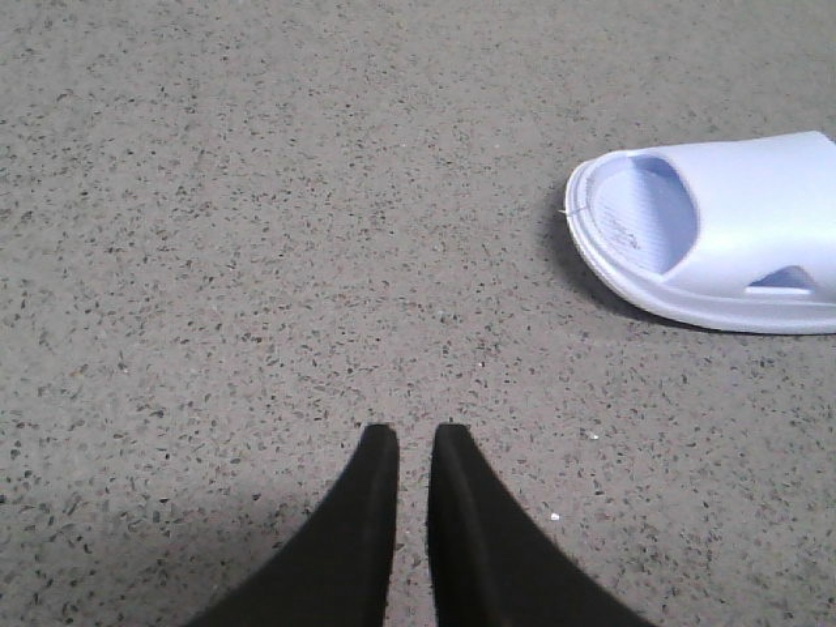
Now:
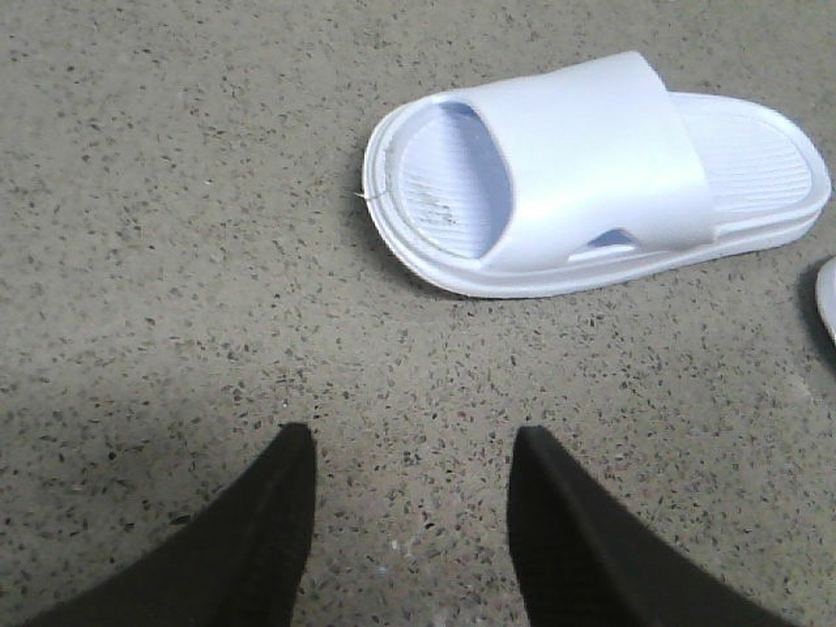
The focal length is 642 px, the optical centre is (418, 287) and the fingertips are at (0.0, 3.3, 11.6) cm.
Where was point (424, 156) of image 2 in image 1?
[616, 194]
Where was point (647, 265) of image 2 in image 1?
[821, 319]
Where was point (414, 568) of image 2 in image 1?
[584, 524]
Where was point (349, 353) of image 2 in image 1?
[537, 339]
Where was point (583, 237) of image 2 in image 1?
[762, 268]
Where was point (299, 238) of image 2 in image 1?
[502, 246]
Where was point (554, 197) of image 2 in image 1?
[738, 228]
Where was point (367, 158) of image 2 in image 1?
[570, 183]
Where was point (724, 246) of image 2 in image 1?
out of view
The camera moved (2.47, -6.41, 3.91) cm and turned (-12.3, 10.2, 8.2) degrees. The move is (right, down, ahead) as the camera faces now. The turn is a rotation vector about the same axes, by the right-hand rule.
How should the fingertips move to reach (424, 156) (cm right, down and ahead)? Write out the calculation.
In image 1: (616, 194)
Lens distortion: small
Without the rotation = (616, 194) rotated by (12.3, -10.2, -8.2) degrees = (479, 32)
Parallax in y = 32 - 156 = -124 px
Pixels from centre = 32 - 287 = -255 px
Depth = (focal length * move down - pixels from centre * move ahead) / parallax = (642 * (-6.41) - (-255) * 3.91) / (-124) = (-4115.22 - (-997.05)) / (-124) = -3118.17 / (-124) = 25.1 cm
Right of the camera = (x - centre x) * depth / focal length = (424 - 418) * 25.1 / 642 = 0.2 cm
Down from the camera = (y - centre y) * depth / focal length = (156 - 287) * 25.1 / 642 = -5.1 cm
Offset = (right, down, depth) - fingertips = (0.2, -5.1, 25.1) - (0.0, 3.3, 11.6) = (0.2, -8.4, 13.5) cm
Is that point where the fingertips would close? no
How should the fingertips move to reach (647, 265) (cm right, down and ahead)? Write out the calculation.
In image 1: (821, 319)
Lens distortion: small
Without the rotation = (821, 319) rotated by (12.3, -10.2, -8.2) degrees = (674, 137)
Parallax in y = 137 - 265 = -128 px
Pixels from centre = 137 - 287 = -150 px
Depth = (focal length * move down - pixels from centre * move ahead) / parallax = (642 * (-6.41) - (-150) * 3.91) / (-128) = (-4115.22 - (-586.5)) / (-128) = -3528.72 / (-128) = 27.6 cm
Right of the camera ~ 9.7 cm
Down from the camera ~ -0.9 cm
Offset = (right, down, depth) - fingertips = (9.7, -0.9, 27.6) - (0.0, 3.3, 11.6) = (9.7, -4.2, 16.0) cm
Is that point where the fingertips would close? no
